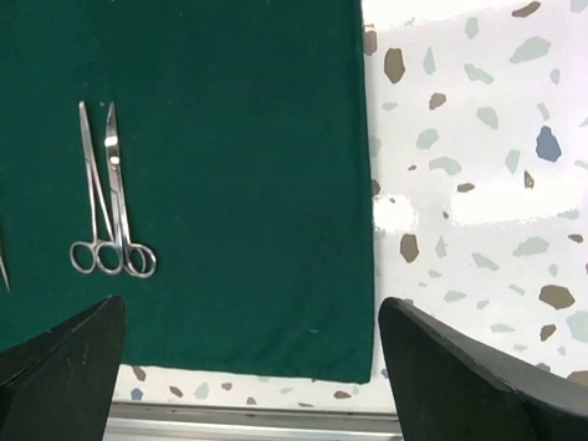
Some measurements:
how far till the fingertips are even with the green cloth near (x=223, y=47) 0.225m.
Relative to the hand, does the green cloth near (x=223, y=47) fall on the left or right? Left, I think.
